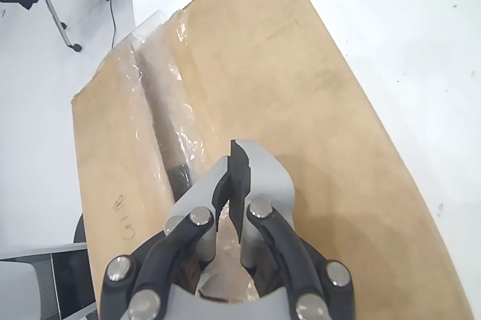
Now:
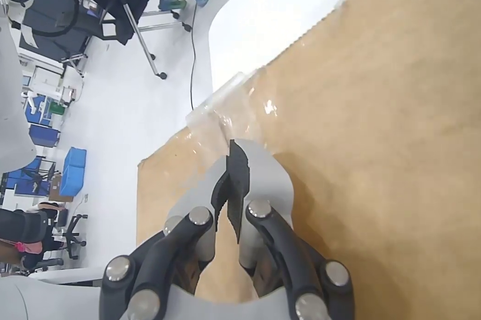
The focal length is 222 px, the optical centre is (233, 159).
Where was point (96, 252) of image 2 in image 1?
hidden
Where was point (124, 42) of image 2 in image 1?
[27, 6]
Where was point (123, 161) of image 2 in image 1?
[30, 147]
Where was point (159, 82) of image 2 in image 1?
[71, 55]
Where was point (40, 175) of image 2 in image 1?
out of view
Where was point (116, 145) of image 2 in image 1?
[20, 130]
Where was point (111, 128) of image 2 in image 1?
[11, 109]
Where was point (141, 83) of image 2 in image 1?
[48, 56]
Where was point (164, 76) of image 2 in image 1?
[78, 48]
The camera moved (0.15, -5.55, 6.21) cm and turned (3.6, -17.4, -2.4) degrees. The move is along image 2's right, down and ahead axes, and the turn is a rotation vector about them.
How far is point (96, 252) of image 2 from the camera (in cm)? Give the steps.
In image 1: hidden, so can't triangulate
Depth by eye ≈ 211.5 cm
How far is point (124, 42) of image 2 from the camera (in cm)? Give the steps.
In image 1: (27, 6)
Lens distortion: too large to triangulate
Depth by eye ≈ 157.3 cm
